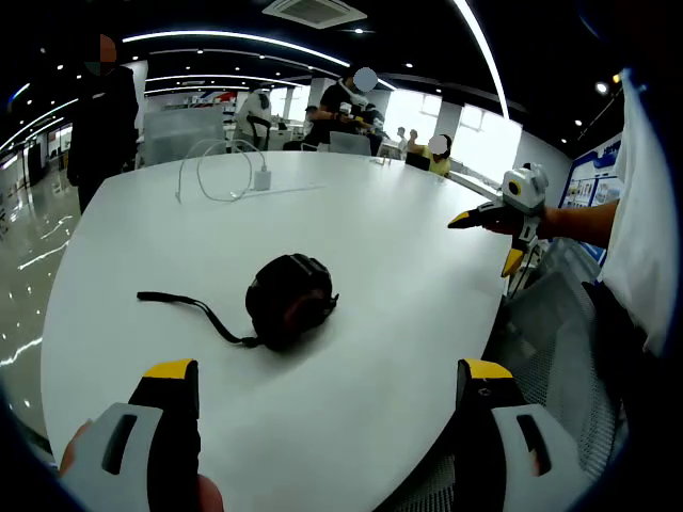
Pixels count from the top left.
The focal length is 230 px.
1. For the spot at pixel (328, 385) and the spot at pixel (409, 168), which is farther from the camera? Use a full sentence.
Given the spot at pixel (328, 385) and the spot at pixel (409, 168), the farther one from the lens is the spot at pixel (409, 168).
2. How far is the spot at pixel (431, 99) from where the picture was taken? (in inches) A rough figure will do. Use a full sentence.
The camera sees the spot at pixel (431, 99) at a depth of 174 in.
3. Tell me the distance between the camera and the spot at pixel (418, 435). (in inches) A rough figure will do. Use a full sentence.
The z-distance from the camera to the spot at pixel (418, 435) is 6 in.
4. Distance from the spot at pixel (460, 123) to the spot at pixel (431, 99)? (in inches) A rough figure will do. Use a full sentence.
The real-world distance between the spot at pixel (431, 99) and the spot at pixel (460, 123) is approximately 40 in.
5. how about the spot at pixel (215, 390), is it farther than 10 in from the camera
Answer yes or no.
No
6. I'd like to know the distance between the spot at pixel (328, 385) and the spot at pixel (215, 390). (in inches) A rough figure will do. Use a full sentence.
The estimated distance from the spot at pixel (215, 390) to the spot at pixel (328, 385) is 4 in.
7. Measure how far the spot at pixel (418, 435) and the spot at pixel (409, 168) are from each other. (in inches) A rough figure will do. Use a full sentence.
Going straight from the spot at pixel (418, 435) to the spot at pixel (409, 168) covers 73 in.
